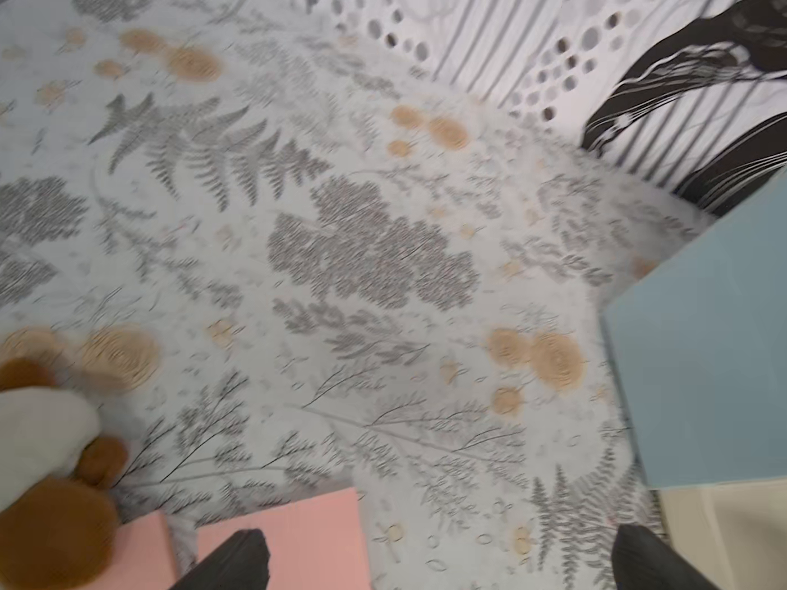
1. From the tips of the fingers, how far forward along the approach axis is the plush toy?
5 cm
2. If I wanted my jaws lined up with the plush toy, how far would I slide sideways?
18 cm left
